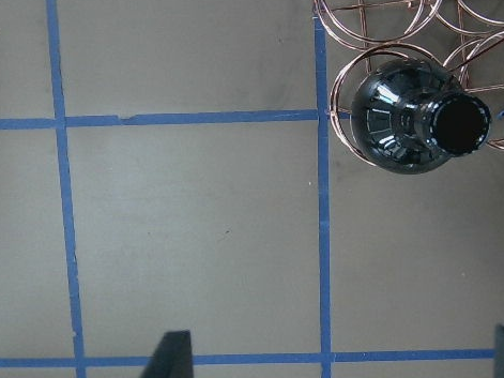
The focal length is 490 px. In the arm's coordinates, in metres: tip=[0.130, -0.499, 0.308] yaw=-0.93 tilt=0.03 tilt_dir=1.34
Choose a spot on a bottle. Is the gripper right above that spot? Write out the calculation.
Bottle: at (415, 120)
Going straight down, the gripper lands at: (323, 193)
Error right in the image ~ 0.041 m
Error up in the image ~ 0.069 m
Image right, in the arm's axes = (cos(yaw), sin(yaw)) = (cos(-0.93), sin(-0.93)) = (0.598, -0.802)
Image up, in the arm's axes = (-sin(yaw), cos(yaw)) = (0.802, 0.598)
Move = error right * image right + error up * image up = 0.041 * (0.598, -0.802) + 0.069 * (0.802, 0.598) = (0.080, 0.008) m
Goal = tip + move = (0.130, -0.499) + (0.080, 0.008) = (0.210, -0.491) m
Length of the move = sqrt(0.080**2 + 0.008**2) = 0.080 m
Lined up (within 0.02 m)? 0.080 >= 0.02, so no
